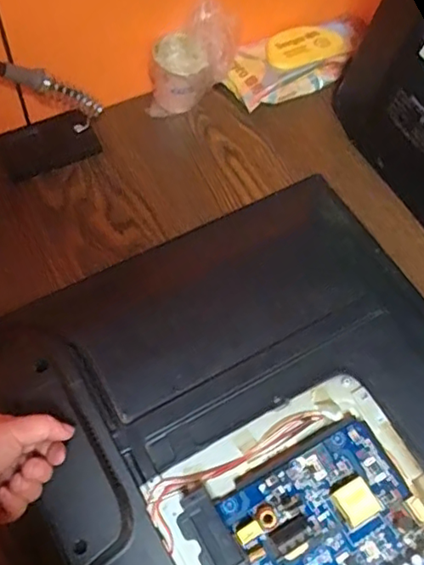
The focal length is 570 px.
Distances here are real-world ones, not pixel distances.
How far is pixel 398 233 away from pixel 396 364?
0.531 feet

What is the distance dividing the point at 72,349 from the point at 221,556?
0.208m

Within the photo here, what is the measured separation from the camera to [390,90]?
596 mm

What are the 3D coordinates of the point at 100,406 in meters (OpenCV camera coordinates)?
(-0.094, 0.104, 0.478)

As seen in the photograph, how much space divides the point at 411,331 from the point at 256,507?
22.7cm

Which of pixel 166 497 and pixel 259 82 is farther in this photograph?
pixel 259 82

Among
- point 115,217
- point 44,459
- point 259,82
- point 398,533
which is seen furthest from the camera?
point 259,82

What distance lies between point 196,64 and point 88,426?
0.377m

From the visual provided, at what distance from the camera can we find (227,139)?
650mm

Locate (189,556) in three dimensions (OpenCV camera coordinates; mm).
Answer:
(-17, 214, 446)

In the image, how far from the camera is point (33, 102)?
57.6 cm

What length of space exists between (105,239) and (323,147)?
0.271m

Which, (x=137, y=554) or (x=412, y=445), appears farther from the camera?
(x=412, y=445)

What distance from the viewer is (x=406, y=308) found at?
566mm

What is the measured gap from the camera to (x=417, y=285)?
1.941ft

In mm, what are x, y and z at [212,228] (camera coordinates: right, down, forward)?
(0, -56, 591)

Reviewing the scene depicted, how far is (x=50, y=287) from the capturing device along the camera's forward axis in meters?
0.570

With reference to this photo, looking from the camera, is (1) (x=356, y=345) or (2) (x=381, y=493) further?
(1) (x=356, y=345)

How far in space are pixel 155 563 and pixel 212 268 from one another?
26.5 centimetres

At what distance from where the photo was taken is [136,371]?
1.646ft

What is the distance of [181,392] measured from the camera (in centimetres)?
49.8

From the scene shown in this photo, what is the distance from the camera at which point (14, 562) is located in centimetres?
42.4

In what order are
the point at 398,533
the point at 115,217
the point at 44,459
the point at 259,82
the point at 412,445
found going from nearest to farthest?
1. the point at 44,459
2. the point at 398,533
3. the point at 412,445
4. the point at 115,217
5. the point at 259,82
